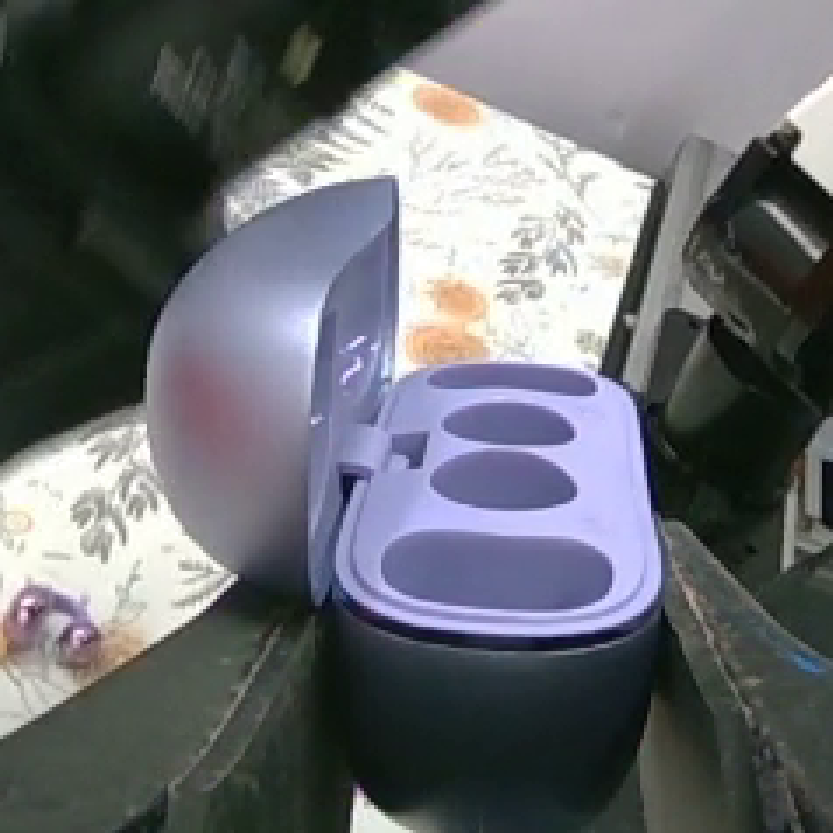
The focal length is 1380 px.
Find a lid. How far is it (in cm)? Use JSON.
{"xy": [271, 344], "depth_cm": 10.4}
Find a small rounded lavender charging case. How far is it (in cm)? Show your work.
Location: (463, 519)
Edges: (245, 226), (621, 775)
Size in pixels = √((621 - 245)² + (775 - 226)²) = 665 px
Physical size ≈ 5.5 cm
Depth = focal length × physical size / size in pixels = 1380 × 5.5 / 665 = 11.4 cm
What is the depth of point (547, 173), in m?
0.740
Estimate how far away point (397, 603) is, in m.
0.105
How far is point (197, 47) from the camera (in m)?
0.268
